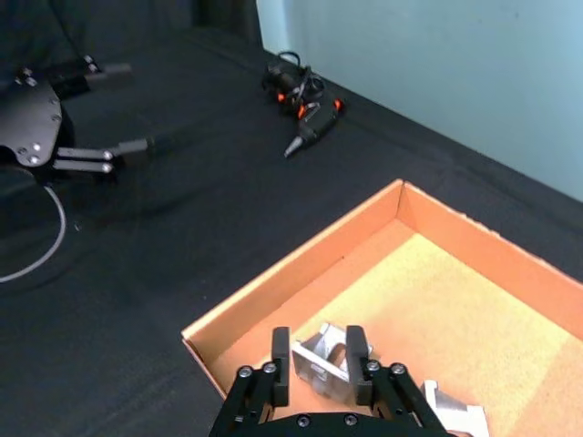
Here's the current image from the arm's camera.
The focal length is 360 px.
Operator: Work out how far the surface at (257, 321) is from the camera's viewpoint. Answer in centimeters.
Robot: roughly 24.9 cm
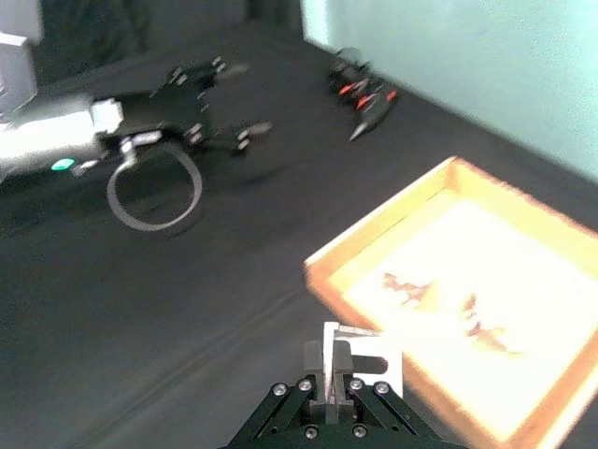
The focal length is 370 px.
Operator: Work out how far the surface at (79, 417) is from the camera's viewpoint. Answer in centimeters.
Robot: roughly 27.0 cm
